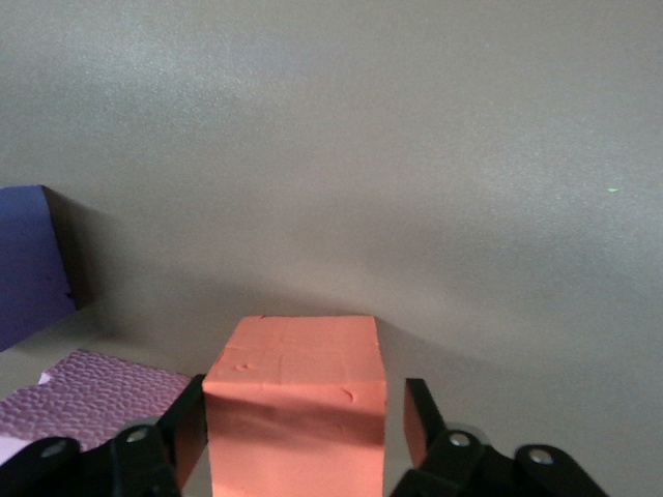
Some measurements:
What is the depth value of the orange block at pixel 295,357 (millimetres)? Approx. 149 millimetres.
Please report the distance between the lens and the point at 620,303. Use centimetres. Approx. 18.2 centimetres.
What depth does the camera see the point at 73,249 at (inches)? Approx. 7.3 inches.
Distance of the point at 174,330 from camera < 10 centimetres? No.
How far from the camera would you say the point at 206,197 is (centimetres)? Approx. 17.8 centimetres.
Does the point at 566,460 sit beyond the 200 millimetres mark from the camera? No.
